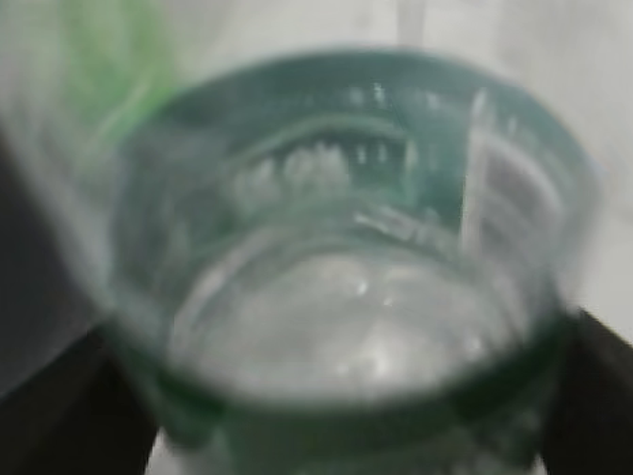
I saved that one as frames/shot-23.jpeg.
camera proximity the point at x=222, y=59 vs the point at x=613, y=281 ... The point at x=613, y=281.
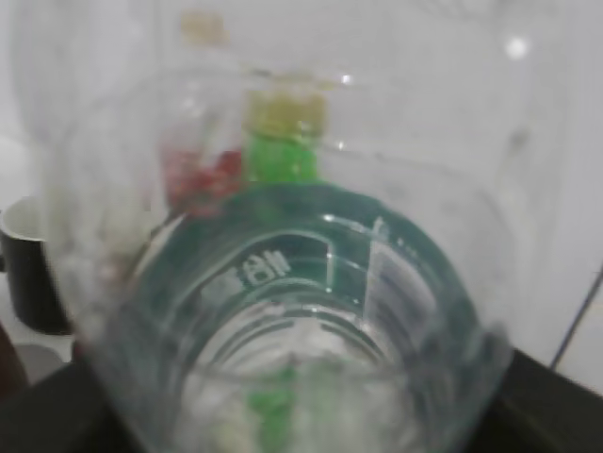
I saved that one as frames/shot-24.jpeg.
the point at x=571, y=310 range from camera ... 301 millimetres.
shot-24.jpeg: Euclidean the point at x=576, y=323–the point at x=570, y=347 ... 21 millimetres.
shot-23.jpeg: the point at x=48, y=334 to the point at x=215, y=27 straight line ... 155 millimetres.
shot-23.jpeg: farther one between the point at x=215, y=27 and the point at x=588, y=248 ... The point at x=215, y=27.
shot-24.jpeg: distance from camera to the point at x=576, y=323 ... 303 millimetres.
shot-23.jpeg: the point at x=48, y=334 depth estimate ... 141 millimetres.
